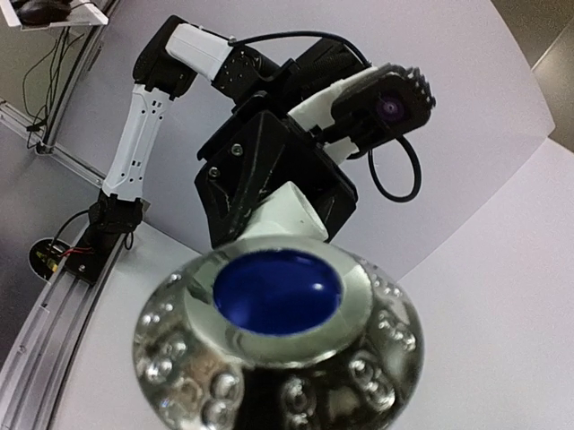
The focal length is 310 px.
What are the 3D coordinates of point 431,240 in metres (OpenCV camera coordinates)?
(0.468, 0.076, 0.878)

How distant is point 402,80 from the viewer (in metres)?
0.14

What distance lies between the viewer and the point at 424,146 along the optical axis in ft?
2.29

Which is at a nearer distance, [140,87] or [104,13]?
[140,87]

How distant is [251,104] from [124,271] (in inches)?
20.67

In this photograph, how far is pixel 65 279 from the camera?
1.477 ft

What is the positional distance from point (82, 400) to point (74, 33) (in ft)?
2.29

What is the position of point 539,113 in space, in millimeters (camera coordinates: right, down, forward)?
(756, -300, 648)

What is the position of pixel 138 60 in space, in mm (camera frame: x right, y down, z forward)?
(-231, -254, 425)

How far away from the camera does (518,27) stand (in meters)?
0.76

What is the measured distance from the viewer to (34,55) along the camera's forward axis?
0.52 meters

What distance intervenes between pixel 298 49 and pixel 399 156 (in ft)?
1.16

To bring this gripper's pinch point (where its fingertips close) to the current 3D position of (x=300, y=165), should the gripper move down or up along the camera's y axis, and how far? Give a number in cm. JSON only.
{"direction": "up", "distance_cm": 8.1}

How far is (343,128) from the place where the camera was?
0.575 ft

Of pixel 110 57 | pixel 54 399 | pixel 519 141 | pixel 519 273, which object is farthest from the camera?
pixel 519 141

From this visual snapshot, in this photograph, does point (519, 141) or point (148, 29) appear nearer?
point (148, 29)

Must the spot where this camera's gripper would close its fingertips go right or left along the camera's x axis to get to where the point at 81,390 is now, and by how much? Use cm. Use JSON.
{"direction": "left", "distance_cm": 30.3}

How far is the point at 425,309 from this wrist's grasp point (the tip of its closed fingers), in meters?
0.85

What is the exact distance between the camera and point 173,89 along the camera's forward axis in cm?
45.1

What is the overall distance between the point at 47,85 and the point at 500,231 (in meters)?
1.25

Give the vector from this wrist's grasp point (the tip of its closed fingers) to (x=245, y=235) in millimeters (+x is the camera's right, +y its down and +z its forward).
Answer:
(-17, -43, 33)

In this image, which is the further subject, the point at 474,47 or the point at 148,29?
the point at 474,47

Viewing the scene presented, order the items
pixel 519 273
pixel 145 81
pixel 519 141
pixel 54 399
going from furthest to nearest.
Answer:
pixel 519 141 → pixel 519 273 → pixel 145 81 → pixel 54 399

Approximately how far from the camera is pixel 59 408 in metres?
0.30

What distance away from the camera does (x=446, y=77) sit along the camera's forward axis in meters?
0.60

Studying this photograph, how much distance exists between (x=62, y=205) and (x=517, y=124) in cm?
116.5

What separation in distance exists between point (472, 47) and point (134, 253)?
0.91m
